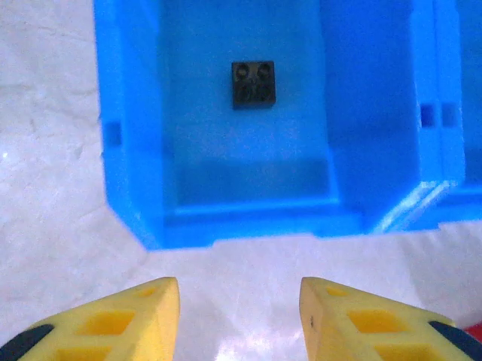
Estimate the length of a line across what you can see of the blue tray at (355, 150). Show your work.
Physical size ≈ 16.2 cm
Edges: (101, 125), (459, 105)
Apparent size = √((459 − 101)² + (125 − 105)²) = 359 px
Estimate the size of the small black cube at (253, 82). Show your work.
Physical size ≈ 3.4 cm
Edges: (253, 62), (254, 108)
Apparent size = √((254 − 253)² + (108 − 62)²) = 46 px
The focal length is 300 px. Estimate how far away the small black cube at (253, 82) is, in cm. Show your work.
Depth = focal length × physical size ÷ apparent size = 300 × 3.4 ÷ 46 = 22.2 cm
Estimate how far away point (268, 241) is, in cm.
24.5
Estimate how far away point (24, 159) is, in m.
0.23
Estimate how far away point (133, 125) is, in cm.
14.1
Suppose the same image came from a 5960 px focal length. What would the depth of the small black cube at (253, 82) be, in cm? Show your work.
Depth = focal length × physical size ÷ apparent size = 5960 × 3.4 ÷ 46 = 440.5 cm
